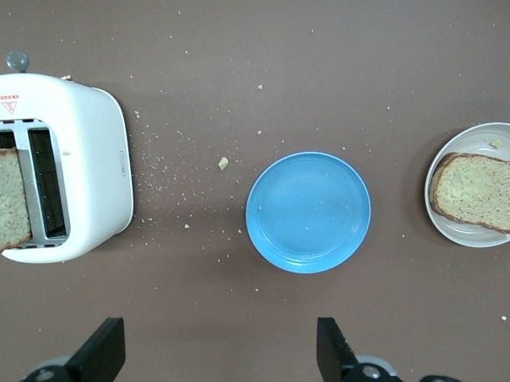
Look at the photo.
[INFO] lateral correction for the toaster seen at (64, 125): 188 millimeters to the left
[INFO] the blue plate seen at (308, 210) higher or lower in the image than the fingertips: higher
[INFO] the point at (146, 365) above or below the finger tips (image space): below
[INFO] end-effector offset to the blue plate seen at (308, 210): 117 millimeters to the right, 14 millimeters up, 373 millimeters forward
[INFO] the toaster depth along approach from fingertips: 208 millimeters
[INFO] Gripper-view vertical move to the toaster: up
